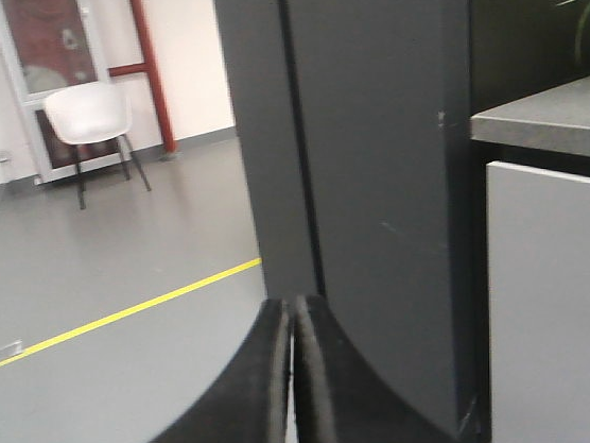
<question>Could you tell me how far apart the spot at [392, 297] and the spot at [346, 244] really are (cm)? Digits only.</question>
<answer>16.2</answer>
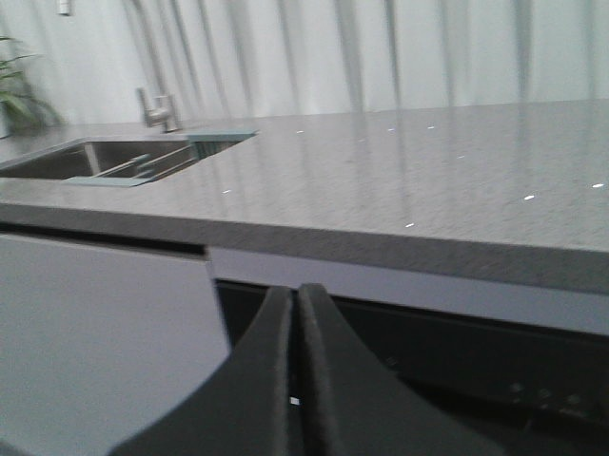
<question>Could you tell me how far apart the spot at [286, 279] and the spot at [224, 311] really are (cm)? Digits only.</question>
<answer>13.3</answer>
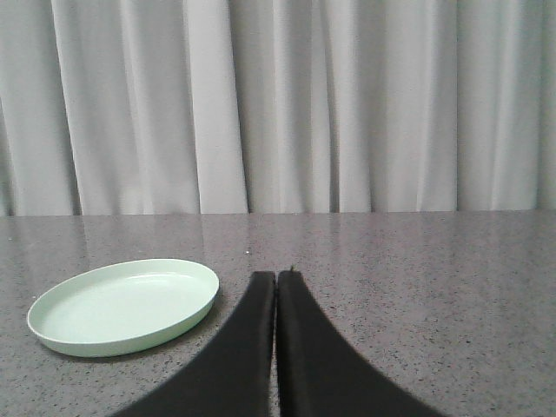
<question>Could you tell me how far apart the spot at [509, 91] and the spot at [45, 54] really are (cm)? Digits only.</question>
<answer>85.9</answer>
